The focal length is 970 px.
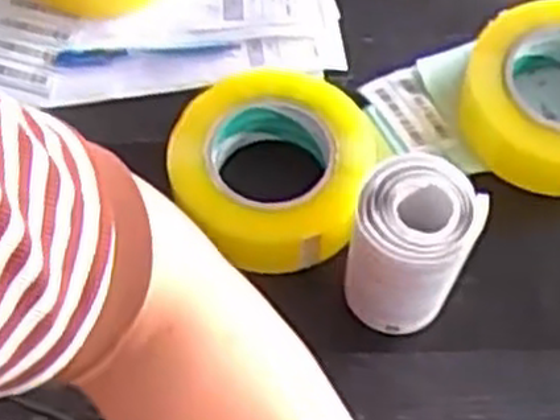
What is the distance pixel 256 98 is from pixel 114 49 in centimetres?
14.3

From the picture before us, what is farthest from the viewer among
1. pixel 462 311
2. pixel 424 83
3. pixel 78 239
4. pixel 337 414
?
pixel 424 83

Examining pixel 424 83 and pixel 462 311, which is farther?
pixel 424 83

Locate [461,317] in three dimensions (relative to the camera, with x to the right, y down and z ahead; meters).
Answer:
(0.118, 0.070, 0.640)

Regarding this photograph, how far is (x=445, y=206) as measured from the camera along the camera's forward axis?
1.779 ft

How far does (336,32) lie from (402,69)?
2.60 inches

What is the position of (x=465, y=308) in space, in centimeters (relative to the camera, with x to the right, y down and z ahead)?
(12.0, 6.4, 64.1)

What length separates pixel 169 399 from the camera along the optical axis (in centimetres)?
40.7

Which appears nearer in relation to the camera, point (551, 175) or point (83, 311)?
point (83, 311)

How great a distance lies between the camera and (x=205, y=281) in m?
0.40

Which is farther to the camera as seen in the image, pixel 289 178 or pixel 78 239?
pixel 289 178

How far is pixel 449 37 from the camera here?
0.72m

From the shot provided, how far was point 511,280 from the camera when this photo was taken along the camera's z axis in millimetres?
651

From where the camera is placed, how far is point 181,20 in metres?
0.74

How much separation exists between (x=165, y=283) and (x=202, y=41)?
1.251 feet

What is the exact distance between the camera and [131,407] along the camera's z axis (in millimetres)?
418

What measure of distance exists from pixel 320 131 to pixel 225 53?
0.12 meters

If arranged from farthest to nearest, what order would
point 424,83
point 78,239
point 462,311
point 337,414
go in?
1. point 424,83
2. point 462,311
3. point 337,414
4. point 78,239

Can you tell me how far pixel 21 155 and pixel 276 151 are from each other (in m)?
0.38

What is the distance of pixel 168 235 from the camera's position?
401 mm

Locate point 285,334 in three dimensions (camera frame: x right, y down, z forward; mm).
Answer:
(3, 56, 433)

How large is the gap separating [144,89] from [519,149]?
0.876ft

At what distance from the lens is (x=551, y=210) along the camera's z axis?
666 millimetres
